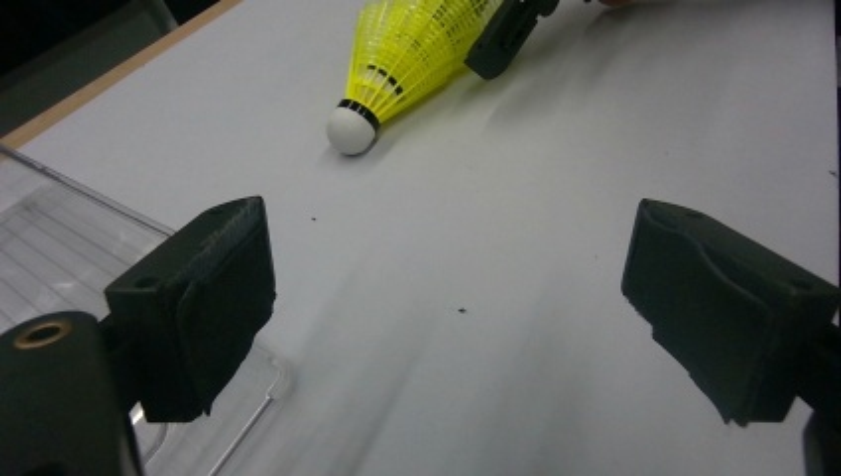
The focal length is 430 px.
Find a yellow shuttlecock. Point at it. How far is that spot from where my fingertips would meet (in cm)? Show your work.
Where the fingertips would meet: pixel (439, 219), depth: about 10.8 cm
Yellow shuttlecock: pixel (415, 34), depth: about 25.0 cm
Forward = object depth - fingertip depth = 25.0 - 10.8 = 14.2 cm
Right of the fingertips: about -0.8 cm
Down from the fingertips: about -11.4 cm
Straight-line distance = sqrt(forward^2 + right^2 + down^2) = sqrt(14.2^2 + (-0.8)^2 + (-11.4)^2) = 18.2 cm
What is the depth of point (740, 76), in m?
0.236
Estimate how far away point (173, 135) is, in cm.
30.6
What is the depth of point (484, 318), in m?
0.169
